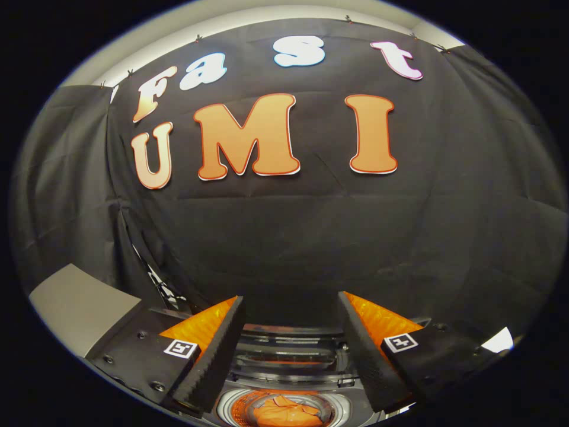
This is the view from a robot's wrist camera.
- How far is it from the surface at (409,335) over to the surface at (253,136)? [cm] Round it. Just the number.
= 65
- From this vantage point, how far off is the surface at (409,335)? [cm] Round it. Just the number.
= 6
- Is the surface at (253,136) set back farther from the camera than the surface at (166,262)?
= no
